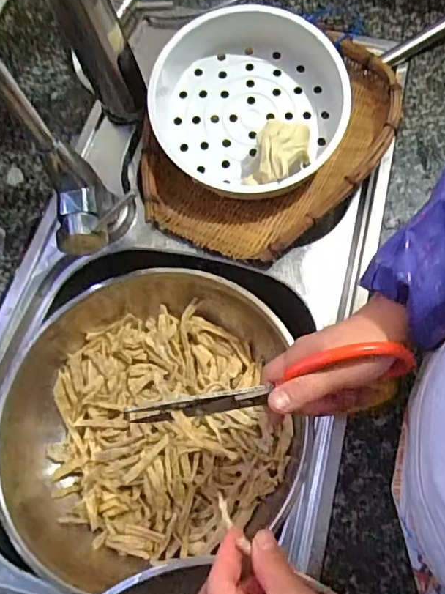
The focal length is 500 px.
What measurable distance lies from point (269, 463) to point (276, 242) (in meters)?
0.228

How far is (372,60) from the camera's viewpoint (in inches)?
21.87

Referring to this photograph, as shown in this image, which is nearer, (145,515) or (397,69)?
(145,515)

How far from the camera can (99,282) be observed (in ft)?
1.898

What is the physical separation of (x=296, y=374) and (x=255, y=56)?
1.465 feet

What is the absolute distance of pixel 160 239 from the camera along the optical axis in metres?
0.592

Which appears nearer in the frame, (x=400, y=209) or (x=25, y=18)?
(x=400, y=209)

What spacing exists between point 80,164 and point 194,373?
250 mm

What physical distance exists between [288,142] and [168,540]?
430mm

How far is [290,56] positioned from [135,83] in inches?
7.72

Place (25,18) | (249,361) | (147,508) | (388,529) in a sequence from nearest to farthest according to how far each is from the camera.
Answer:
(388,529)
(147,508)
(249,361)
(25,18)

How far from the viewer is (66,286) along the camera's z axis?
0.580m

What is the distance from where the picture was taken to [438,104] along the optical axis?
57.8cm

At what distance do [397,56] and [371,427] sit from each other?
0.462 meters

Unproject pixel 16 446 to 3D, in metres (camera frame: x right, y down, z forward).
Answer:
(-0.216, 0.157, 0.594)

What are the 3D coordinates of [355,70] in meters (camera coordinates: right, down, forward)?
(0.168, -0.283, 0.590)

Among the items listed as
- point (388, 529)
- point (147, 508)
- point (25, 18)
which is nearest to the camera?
point (388, 529)

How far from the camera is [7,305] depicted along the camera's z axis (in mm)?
573

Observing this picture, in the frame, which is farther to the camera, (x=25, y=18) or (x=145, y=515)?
(x=25, y=18)

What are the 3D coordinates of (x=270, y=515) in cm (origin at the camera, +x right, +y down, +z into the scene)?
(5.2, 21.3, 51.0)

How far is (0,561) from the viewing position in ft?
1.626

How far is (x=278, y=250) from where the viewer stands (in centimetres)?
53.3

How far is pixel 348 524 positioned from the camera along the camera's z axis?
1.443 feet
